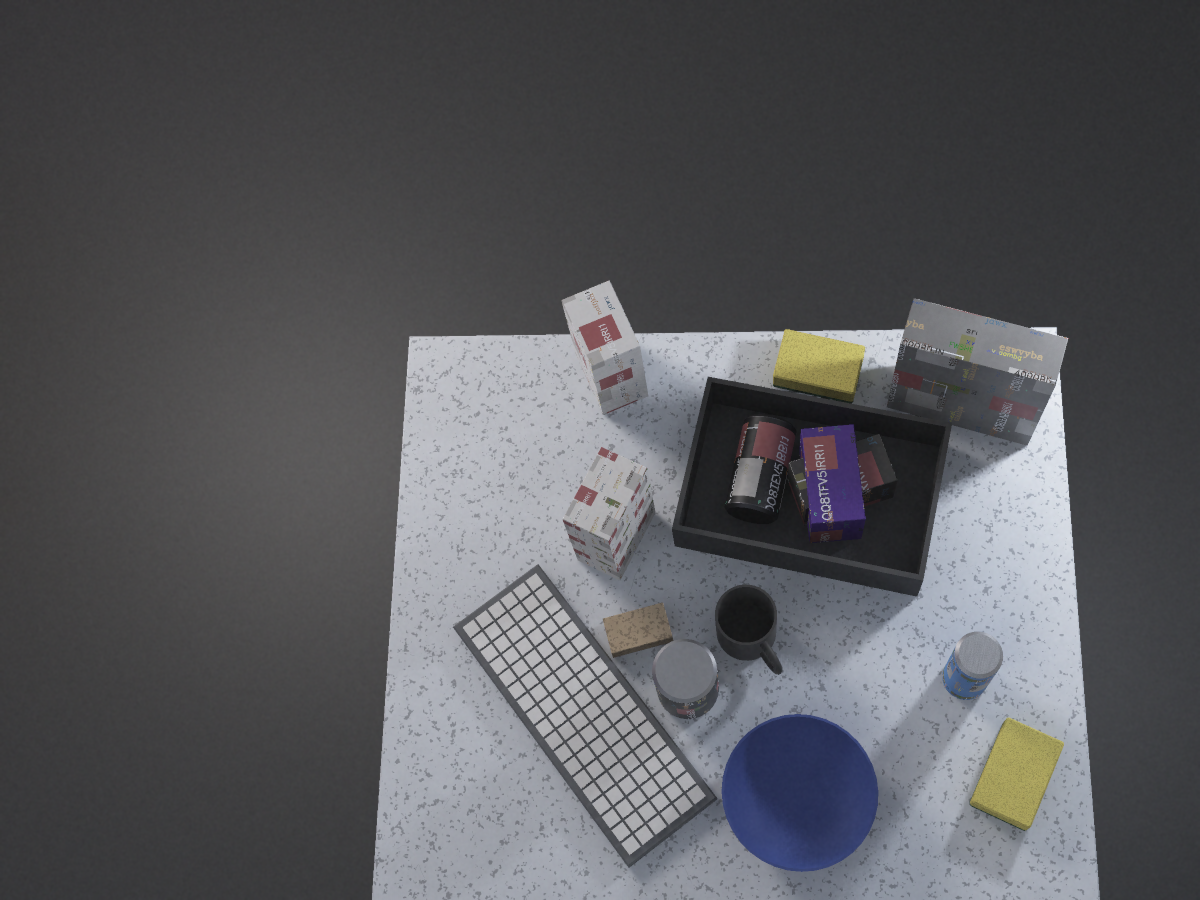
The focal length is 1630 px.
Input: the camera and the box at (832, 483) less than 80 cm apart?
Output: nope
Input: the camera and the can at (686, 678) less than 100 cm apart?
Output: nope
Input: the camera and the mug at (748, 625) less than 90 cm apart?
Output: nope
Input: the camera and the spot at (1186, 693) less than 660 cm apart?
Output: yep
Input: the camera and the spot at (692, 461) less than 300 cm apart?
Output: yep
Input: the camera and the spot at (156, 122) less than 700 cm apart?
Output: yep
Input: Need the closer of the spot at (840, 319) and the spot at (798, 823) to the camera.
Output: the spot at (798, 823)
